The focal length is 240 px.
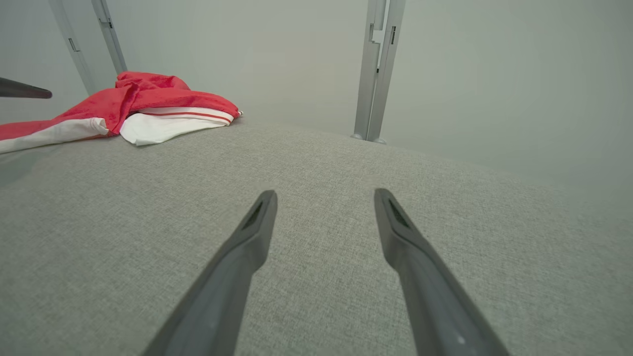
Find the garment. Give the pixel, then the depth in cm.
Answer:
[143, 108], 37.6 cm

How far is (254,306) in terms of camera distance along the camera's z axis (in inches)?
5.66

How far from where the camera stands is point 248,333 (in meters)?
0.132

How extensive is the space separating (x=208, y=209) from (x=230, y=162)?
0.258ft

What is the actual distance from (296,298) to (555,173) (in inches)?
25.85

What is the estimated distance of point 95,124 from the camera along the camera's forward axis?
0.310 meters

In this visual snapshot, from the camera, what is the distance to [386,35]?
535mm

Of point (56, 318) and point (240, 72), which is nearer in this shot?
point (56, 318)

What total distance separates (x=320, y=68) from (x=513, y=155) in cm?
50.1

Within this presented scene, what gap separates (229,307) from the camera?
6.4 cm

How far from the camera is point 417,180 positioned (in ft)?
0.856

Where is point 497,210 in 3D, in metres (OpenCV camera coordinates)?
(0.167, 0.030, 0.224)

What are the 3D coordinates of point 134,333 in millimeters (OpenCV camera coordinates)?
(-101, 86, 131)

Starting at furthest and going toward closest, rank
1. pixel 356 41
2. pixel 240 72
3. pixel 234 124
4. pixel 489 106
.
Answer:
pixel 240 72 → pixel 356 41 → pixel 489 106 → pixel 234 124

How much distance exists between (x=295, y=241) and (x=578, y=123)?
62.1cm

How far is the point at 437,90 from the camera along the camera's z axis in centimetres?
54.4

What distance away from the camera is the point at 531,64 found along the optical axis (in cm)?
45.1

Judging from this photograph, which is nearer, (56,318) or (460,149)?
(56,318)
